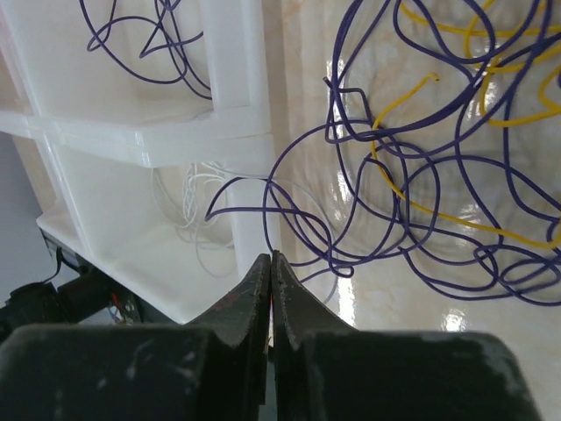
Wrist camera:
Query: Is the camera more than 1100 mm away from point (x=21, y=213)? (Y/N)
Result: N
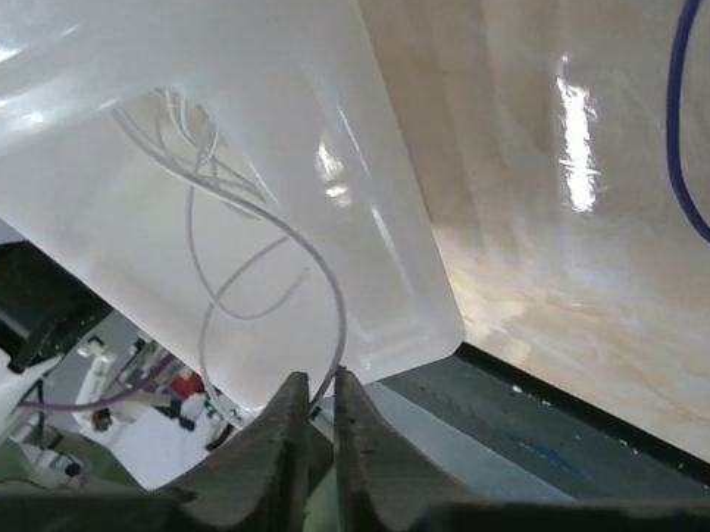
Query: Is the camera more than 51 mm away from point (x=581, y=81)? (Y/N)
Result: Y
